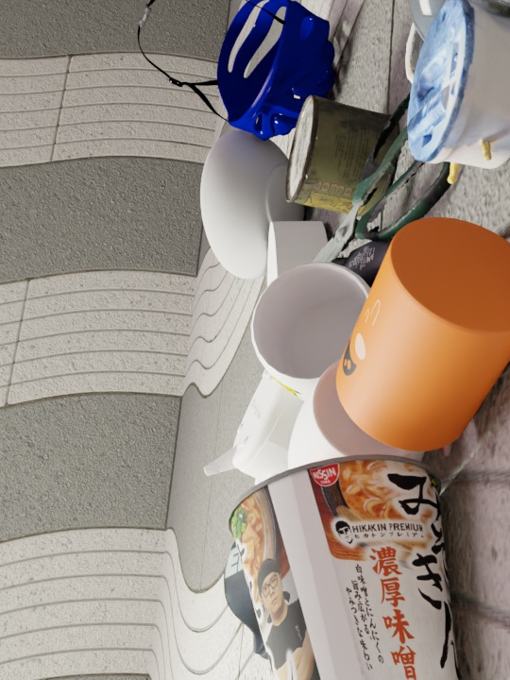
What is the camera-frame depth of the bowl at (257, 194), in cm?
102.7
